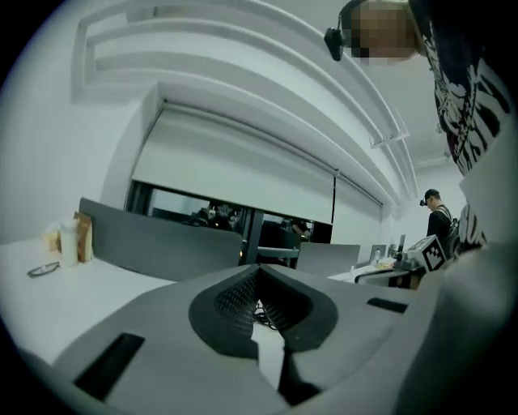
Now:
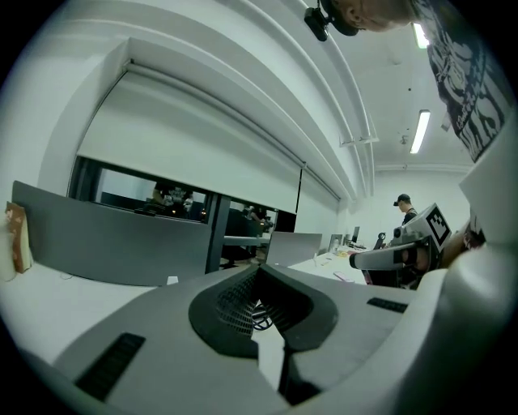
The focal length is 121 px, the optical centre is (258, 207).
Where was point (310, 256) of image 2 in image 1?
[346, 269]
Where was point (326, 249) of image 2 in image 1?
[367, 261]
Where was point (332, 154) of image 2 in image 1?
[365, 157]
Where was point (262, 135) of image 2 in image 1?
[290, 150]
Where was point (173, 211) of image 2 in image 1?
[216, 224]
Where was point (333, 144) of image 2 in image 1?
[365, 147]
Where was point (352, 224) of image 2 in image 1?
[398, 233]
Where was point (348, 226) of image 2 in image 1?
[393, 235]
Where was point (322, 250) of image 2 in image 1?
[362, 263]
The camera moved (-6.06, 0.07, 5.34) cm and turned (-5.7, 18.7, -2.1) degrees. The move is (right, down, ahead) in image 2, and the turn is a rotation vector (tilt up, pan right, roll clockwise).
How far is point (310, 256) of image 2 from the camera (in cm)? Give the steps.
In image 1: (346, 269)
Lens distortion: too large to triangulate
Depth by eye ≈ 100.9 cm
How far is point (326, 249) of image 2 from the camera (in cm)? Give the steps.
In image 1: (367, 261)
Lens distortion: too large to triangulate
Depth by eye ≈ 213.3 cm
